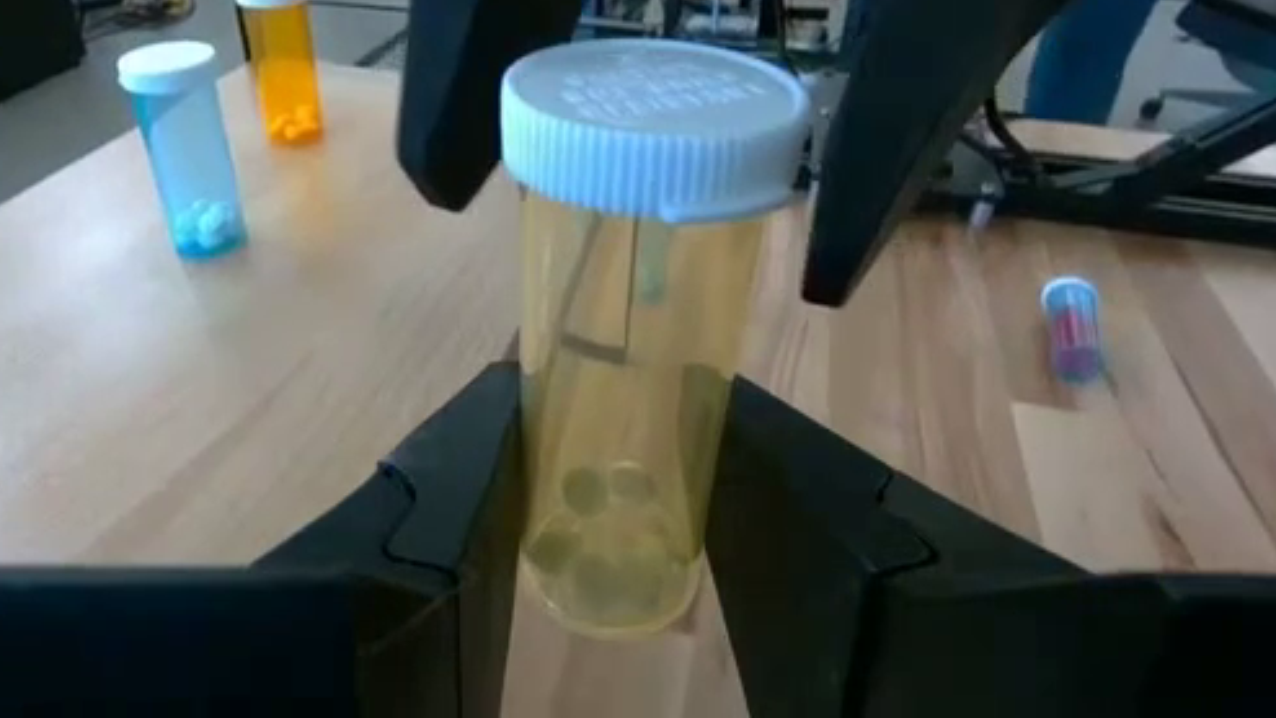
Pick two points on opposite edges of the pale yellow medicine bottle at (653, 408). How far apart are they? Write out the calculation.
True size ≈ 6.7 cm
Edges: (653, 42), (653, 631)
Size in pixels = 631 - 42 = 589 px
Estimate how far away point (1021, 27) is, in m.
0.082
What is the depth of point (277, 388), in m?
0.209
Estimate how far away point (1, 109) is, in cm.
283.9
